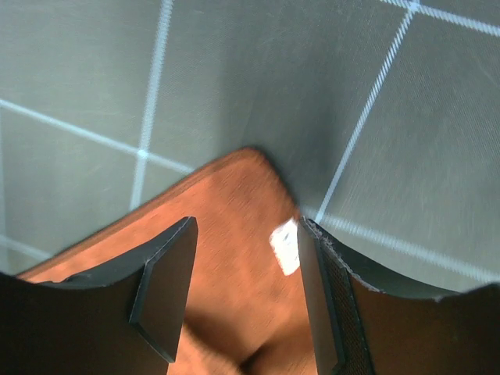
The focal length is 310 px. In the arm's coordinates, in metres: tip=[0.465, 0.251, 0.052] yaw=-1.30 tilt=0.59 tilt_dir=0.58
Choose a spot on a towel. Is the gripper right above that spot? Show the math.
Towel: at (226, 219)
Going straight down, the gripper lands at: (256, 203)
Offset right in the image ~ -0.018 m
Offset up in the image ~ -0.012 m
Image right, in the arm's axes = (cos(yaw), sin(yaw)) = (cos(-1.30), sin(-1.30)) = (0.267, -0.964)
Image up, in the arm's axes = (-sin(yaw), cos(yaw)) = (0.964, 0.267)
Move = offset right * image right + offset up * image up = -0.018 * (0.267, -0.964) + (-0.012) * (0.964, 0.267) = (-0.016, 0.014) m
New position = tip + move = (0.465, 0.251) + (-0.016, 0.014) = (0.449, 0.265) m
Length of the move = sqrt((-0.016)**2 + 0.014**2) = 0.021 m
Lined up (within 0.02 m)? 0.021 >= 0.02, so no
